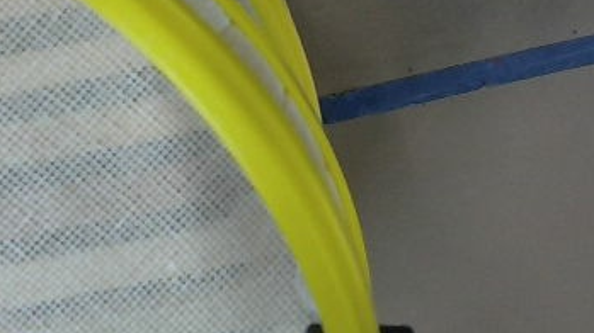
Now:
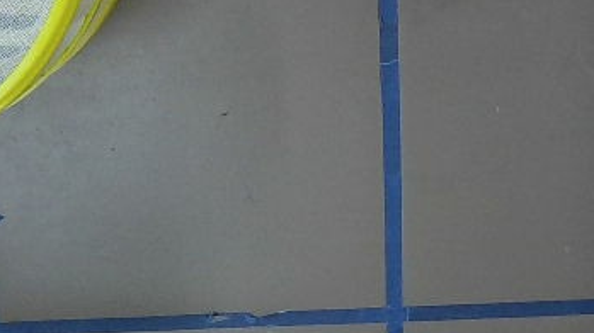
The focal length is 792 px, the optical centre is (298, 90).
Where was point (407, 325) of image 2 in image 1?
out of view
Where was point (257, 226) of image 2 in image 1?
out of view
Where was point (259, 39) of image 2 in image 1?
[511, 256]
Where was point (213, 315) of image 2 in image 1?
out of view
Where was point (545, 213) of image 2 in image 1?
out of view
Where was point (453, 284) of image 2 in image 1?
out of view
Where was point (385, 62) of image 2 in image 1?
out of view
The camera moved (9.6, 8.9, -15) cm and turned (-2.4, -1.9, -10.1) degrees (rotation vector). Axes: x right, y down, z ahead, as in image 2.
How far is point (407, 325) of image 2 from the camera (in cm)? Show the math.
Match in image 1: out of view, so can't triangulate
Estimated depth ≈ 47.7 cm
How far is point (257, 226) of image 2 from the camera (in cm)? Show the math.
Match in image 1: out of view, so can't triangulate
Estimated depth ≈ 46.3 cm
